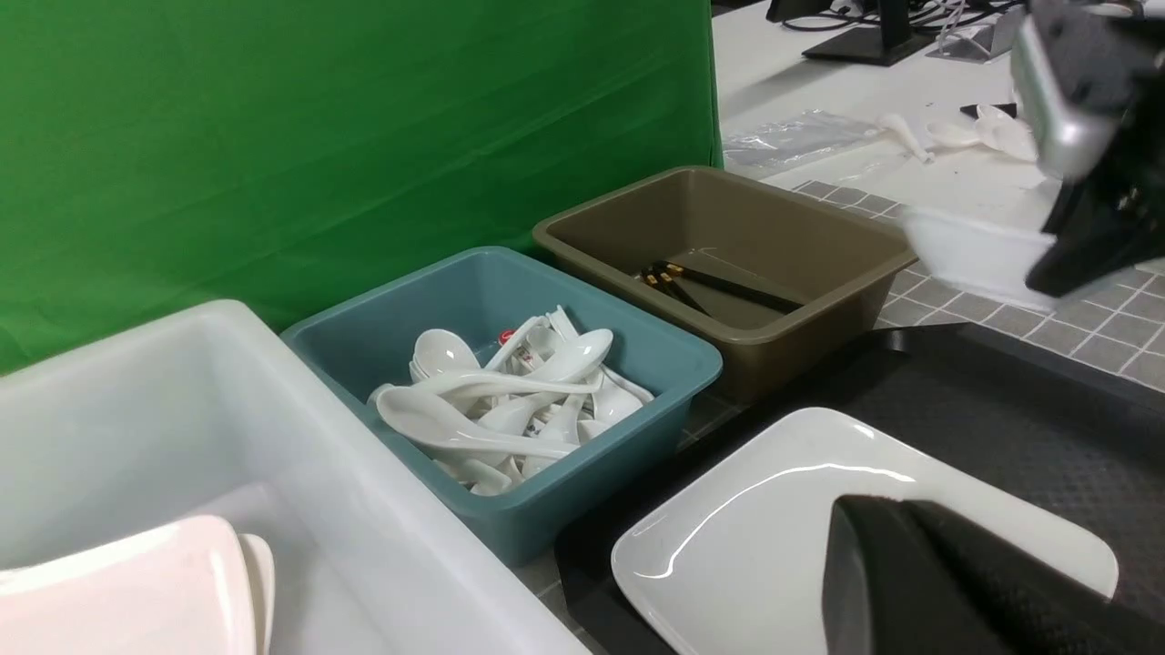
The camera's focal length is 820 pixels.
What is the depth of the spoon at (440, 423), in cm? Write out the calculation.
Physical size ≈ 11.5 cm
Endpoints: (375, 400), (530, 456)
Size in the image = √((530 - 375)² + (456 - 400)²) = 165 px
Depth = focal length × physical size / size in the image = 820 × 11.5 / 165 = 57.2 cm
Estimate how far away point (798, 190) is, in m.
1.063
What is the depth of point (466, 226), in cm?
77.7
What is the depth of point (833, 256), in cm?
79.4
